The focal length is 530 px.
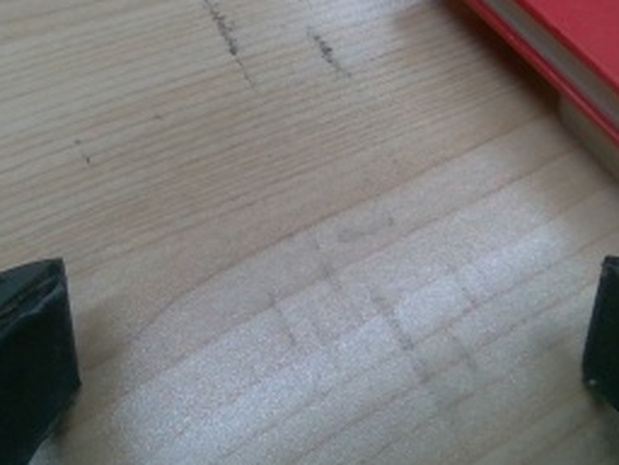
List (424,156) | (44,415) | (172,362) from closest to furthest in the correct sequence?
(44,415)
(172,362)
(424,156)

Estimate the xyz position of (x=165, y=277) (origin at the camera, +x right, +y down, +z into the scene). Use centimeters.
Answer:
(-2.9, 0.9, 10.3)

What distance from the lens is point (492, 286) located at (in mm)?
106

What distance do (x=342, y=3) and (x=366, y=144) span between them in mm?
46

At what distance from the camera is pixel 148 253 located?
0.105 m

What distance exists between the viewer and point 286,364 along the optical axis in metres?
0.096

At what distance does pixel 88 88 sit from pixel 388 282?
3.32 inches

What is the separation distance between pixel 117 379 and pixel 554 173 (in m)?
0.101

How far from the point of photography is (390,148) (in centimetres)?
12.0

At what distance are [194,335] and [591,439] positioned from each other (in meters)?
0.073

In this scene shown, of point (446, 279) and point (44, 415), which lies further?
point (446, 279)

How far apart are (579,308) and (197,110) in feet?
0.300

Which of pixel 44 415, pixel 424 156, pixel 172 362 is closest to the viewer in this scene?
pixel 44 415

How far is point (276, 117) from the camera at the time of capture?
0.122 m

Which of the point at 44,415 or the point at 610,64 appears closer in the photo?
the point at 44,415

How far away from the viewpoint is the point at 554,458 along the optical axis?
0.092 m

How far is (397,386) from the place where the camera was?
0.096 metres

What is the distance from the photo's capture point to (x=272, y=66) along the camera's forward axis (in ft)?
0.425

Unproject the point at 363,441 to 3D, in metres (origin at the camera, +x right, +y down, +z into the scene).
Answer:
(0.009, 0.036, 0.091)

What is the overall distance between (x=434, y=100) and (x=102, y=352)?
0.303 feet

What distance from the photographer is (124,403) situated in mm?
91

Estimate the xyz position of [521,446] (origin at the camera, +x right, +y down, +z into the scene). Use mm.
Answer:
(36, 37, 92)

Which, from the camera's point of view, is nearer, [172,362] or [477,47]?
[172,362]
